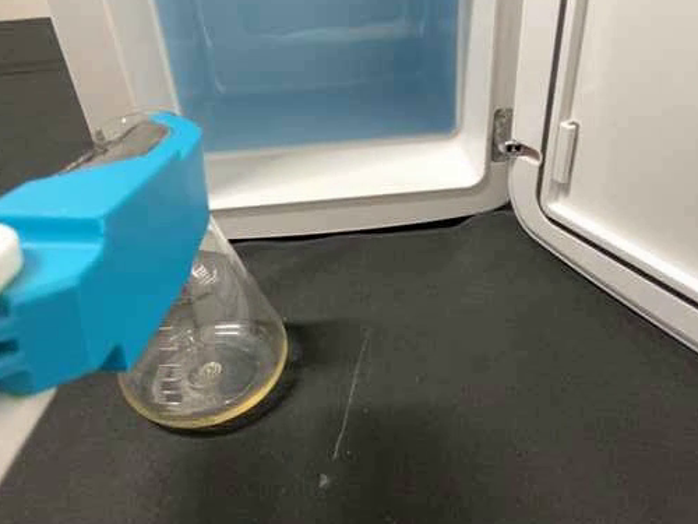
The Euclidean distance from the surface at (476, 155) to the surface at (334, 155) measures 10.6 cm.
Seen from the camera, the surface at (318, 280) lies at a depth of 37.4 cm.
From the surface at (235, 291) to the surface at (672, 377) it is 21.0 cm.
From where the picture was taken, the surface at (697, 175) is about 27.2 cm away.
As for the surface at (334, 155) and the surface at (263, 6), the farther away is the surface at (263, 6).
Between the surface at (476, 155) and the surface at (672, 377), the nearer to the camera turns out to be the surface at (672, 377).
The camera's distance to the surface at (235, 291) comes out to 29.6 cm.
